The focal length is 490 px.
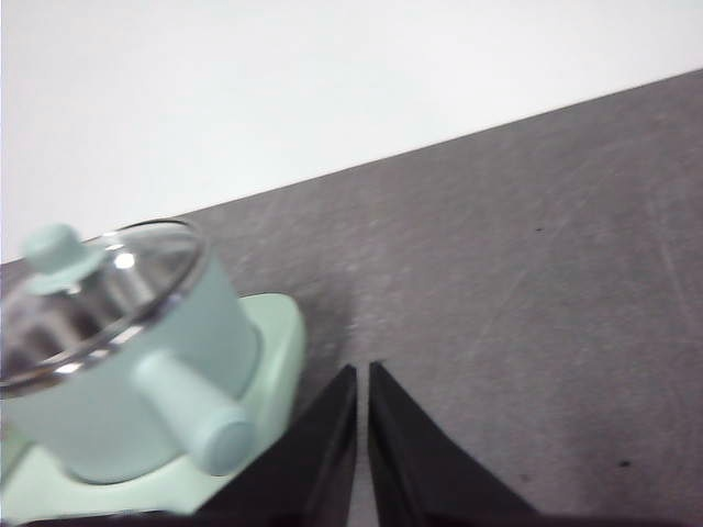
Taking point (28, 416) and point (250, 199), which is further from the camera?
point (250, 199)

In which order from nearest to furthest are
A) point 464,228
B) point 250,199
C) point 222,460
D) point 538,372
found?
point 222,460
point 538,372
point 464,228
point 250,199

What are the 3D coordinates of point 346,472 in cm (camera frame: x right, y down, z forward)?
(-0.3, 4.4, 10.3)

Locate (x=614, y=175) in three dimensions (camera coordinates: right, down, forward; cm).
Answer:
(25.3, -8.7, 49.6)

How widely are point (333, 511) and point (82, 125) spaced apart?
83.1cm

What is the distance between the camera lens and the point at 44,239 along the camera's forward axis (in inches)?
11.15

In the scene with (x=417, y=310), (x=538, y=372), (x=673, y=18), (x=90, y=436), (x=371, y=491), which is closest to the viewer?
(x=90, y=436)

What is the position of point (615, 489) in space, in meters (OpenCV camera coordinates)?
(0.132, 0.117, 0.256)

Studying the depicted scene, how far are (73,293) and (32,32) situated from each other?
59.8 centimetres

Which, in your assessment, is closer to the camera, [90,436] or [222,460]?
[222,460]

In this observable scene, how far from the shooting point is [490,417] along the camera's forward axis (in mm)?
314

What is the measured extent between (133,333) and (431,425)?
213 mm

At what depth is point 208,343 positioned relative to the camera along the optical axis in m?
0.29

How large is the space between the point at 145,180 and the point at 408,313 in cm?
57.0

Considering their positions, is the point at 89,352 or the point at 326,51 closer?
the point at 89,352

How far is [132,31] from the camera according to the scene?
67.7 cm

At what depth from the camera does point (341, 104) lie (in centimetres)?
70.4

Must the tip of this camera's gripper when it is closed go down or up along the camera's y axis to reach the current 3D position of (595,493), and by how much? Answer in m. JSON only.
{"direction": "down", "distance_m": 0.090}

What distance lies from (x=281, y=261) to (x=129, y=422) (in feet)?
1.03

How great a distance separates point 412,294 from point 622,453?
0.21 meters

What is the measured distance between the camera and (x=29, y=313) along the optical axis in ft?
1.06

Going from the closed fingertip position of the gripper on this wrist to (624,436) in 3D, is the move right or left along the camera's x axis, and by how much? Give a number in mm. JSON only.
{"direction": "right", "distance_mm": 146}

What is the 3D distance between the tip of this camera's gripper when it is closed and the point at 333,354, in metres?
0.29

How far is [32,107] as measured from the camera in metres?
0.75

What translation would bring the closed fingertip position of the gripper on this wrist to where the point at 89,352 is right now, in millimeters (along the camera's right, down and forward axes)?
(-137, 16, 127)

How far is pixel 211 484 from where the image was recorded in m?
0.27

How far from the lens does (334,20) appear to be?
64.5 centimetres
